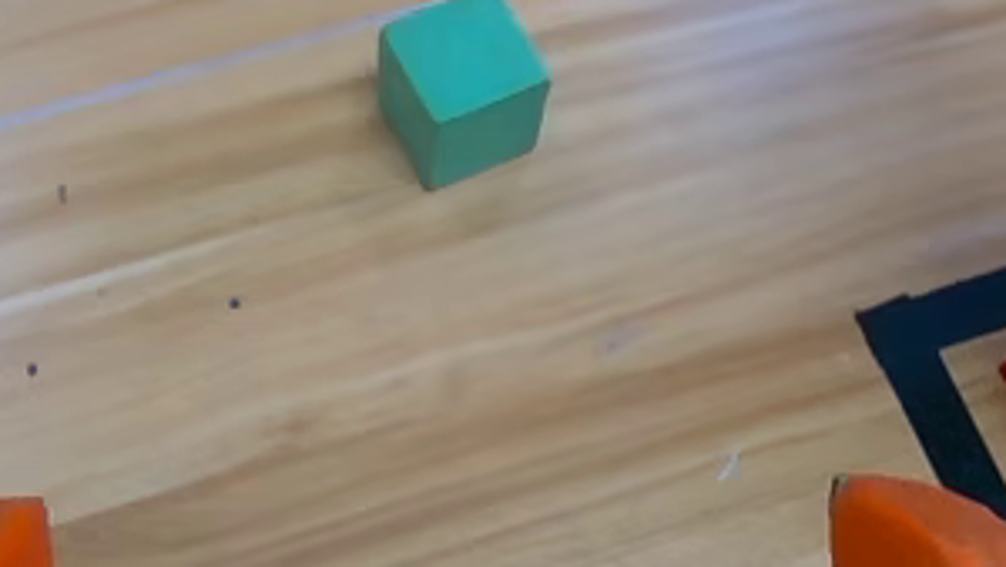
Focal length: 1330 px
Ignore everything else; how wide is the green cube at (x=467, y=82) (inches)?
~2.0 inches.
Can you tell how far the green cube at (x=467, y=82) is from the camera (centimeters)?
~40.5 centimeters.
